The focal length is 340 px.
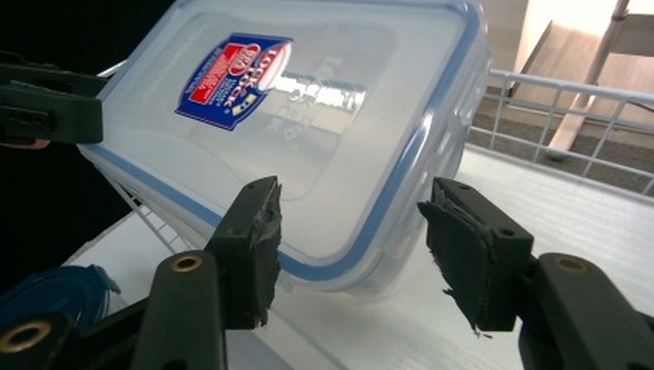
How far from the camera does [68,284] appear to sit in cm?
37.0

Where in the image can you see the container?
(309, 131)

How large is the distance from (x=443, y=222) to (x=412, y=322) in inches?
10.68

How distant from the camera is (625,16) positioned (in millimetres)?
1166

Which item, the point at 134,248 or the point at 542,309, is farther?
the point at 134,248

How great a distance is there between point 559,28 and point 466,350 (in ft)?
6.105

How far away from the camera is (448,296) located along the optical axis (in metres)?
0.335

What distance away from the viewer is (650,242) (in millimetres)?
336

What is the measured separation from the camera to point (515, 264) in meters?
0.069

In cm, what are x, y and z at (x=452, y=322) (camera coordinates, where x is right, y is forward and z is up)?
(12.0, 31.6, -13.1)

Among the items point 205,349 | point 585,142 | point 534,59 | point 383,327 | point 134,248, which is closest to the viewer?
point 205,349

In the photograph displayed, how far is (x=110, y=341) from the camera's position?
57 millimetres

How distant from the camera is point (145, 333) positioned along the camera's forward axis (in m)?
0.048

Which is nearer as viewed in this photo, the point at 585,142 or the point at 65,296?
the point at 65,296

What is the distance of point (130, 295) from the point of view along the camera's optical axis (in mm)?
424

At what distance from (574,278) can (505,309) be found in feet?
0.056

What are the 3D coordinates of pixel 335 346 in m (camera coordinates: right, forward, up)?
(0.009, 0.322, -0.155)

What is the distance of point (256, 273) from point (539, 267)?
0.184ft
